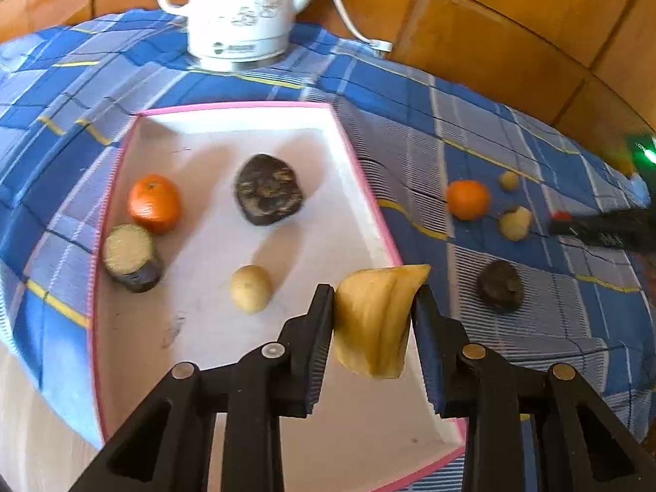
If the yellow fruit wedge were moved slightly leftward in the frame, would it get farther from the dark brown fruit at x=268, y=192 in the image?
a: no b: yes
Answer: a
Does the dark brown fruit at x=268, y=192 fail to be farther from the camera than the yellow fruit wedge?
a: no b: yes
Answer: a
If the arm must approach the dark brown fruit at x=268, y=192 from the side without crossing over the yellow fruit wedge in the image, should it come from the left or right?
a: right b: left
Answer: b
